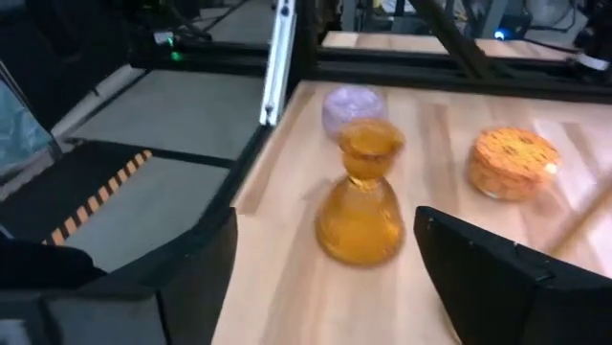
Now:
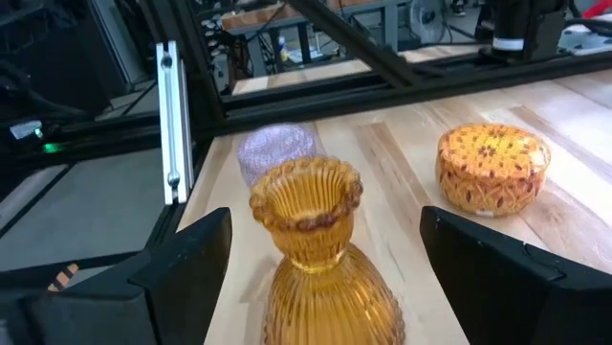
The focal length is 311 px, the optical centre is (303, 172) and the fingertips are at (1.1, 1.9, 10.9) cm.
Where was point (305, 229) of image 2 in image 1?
[365, 160]
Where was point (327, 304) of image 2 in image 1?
[363, 211]
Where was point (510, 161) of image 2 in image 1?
[524, 163]
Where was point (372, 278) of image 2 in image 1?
[393, 207]
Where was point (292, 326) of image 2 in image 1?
[338, 218]
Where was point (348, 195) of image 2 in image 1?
[394, 149]
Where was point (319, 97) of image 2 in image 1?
[398, 68]
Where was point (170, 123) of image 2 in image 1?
[277, 62]
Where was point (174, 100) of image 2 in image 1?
[283, 44]
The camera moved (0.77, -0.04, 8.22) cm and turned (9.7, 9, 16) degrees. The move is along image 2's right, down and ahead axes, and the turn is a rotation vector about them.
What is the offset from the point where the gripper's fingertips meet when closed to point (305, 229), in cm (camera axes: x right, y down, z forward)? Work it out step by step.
In image 1: (365, 160)
Lens distortion: small
Without the rotation = (365, 160) rotated by (-9.7, -9, -16) degrees = (318, 202)
Disparity in y = 202 - 229 = -27 px
Pixels from centre = 202 - 172 = 30 px
Depth = (focal length × move down - pixels from centre × move ahead) / disparity = (311 × (-0.04) - 30 × 8.22) / (-27) = (-12.44 - 246.6) / (-27) = -259.04 / (-27) = 9.6 cm
Right of the camera = (x - centre x) × depth / focal length = (305 - 303) × 9.6 / 311 = 0.1 cm
Down from the camera = (y - centre y) × depth / focal length = (229 - 172) × 9.6 / 311 = 1.8 cm
Offset = (right, down, depth) - fingertips = (0.1, 1.8, 9.6) - (1.1, 1.9, 10.9) = (-1.0, -0.1, -1.3) cm
Between the fingers? yes
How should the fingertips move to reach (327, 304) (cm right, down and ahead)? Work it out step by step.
In image 1: (363, 211)
Lens distortion: small
Without the rotation = (363, 211) rotated by (-9.7, -9, -16) degrees = (331, 252)
Disparity in y = 252 - 304 = -52 px
Pixels from centre = 252 - 172 = 80 px
Depth = (focal length × move down - pixels from centre × move ahead) / disparity = (311 × (-0.04) - 80 × 8.22) / (-52) = (-12.44 - 657.6) / (-52) = -670.04 / (-52) = 12.9 cm
Right of the camera = (x - centre x) × depth / focal length = (327 - 303) × 12.9 / 311 = 1.0 cm
Down from the camera = (y - centre y) × depth / focal length = (304 - 172) × 12.9 / 311 = 5.5 cm
Offset = (right, down, depth) - fingertips = (1.0, 5.5, 12.9) - (1.1, 1.9, 10.9) = (-0.1, 3.6, 2.0) cm
Between the fingers? no
